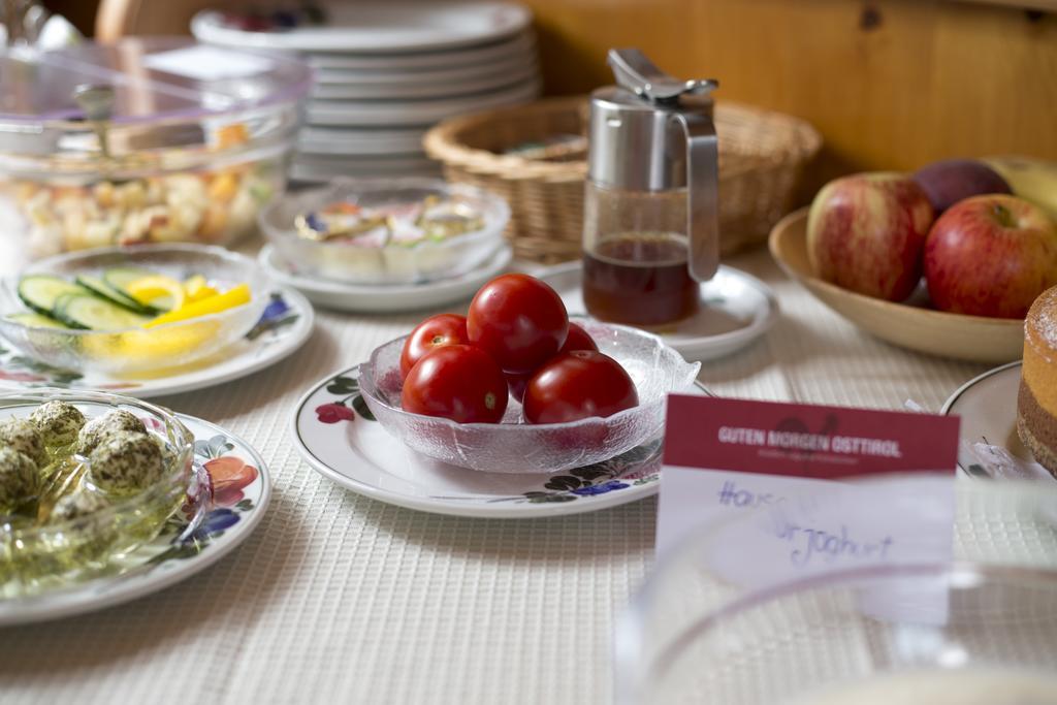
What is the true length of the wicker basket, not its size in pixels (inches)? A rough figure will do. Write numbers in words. eleven inches
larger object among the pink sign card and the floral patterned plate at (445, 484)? the floral patterned plate
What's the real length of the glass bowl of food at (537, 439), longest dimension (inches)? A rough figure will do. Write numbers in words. six inches
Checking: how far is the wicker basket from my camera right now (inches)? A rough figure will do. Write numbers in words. forty-six inches
